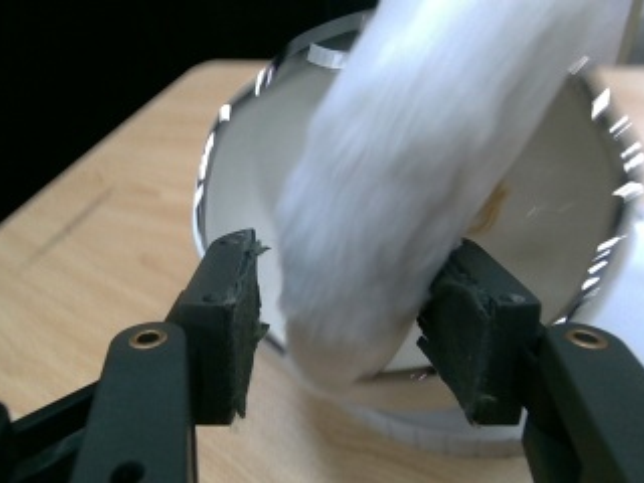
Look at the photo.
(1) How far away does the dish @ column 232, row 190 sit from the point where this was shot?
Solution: 157 millimeters.
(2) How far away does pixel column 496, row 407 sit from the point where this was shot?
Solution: 77 millimeters.
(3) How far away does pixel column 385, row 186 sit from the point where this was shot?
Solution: 81 millimeters.
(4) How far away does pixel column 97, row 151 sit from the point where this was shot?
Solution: 393 millimeters.
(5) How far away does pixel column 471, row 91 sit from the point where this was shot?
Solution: 93 millimeters.
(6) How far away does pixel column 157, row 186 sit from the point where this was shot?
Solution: 327 millimeters.
